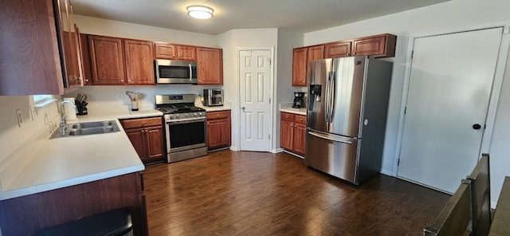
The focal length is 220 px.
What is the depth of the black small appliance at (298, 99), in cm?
435.2
